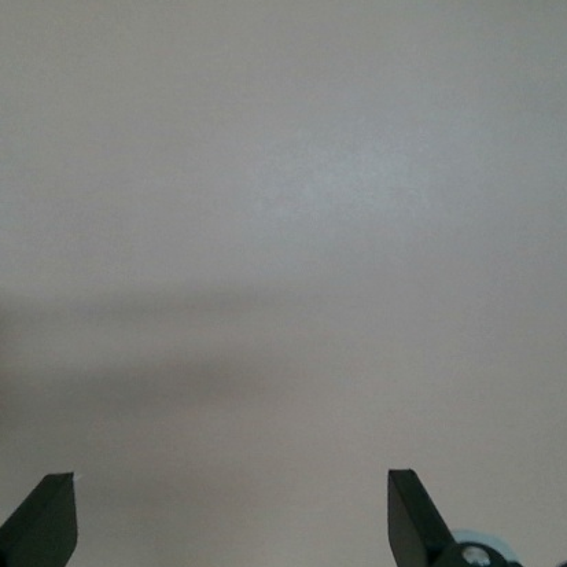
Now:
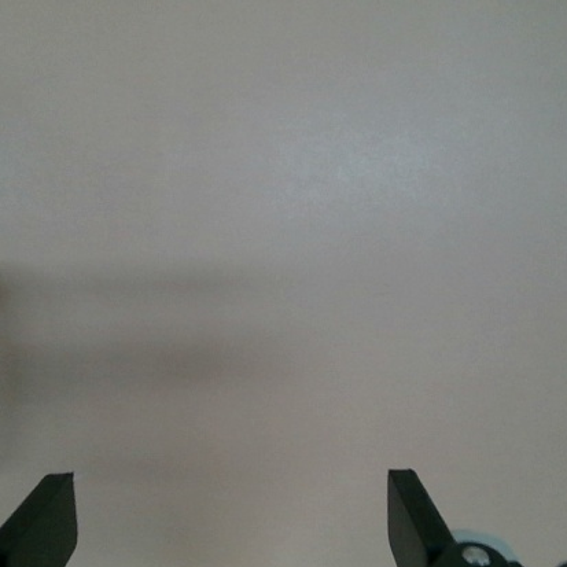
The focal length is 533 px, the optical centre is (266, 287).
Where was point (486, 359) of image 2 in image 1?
[463, 365]
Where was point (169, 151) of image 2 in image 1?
[138, 177]
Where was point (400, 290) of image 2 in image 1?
[373, 301]
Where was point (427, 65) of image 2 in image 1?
[386, 80]
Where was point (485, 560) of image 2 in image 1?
on the gripper
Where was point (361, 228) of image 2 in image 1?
[332, 243]
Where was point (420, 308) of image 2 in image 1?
[395, 318]
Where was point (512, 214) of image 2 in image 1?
[479, 221]
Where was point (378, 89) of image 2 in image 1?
[339, 107]
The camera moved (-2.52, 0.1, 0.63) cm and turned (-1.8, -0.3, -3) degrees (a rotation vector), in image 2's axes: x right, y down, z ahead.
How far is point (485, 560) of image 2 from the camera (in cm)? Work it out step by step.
In image 1: it moves with the camera, so can't triangulate
Depth: about 10.2 cm
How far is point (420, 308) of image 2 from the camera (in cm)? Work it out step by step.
In image 1: (395, 318)
Lens distortion: small
Corrected for the turn = (395, 318) rotated by (1.8, 0.3, 3) degrees = (396, 308)
Disparity in x = 396 - 420 = -24 px
Pixels from centre = 396 - 266 = 130 px
Depth = (focal length * move right - pixels from centre * move ahead) / disparity = (533 * (-2.52) - 130 * 0.63) / (-24) = (-1343.16 - 81.9) / (-24) = -1425.06 / (-24) = 59.4 cm
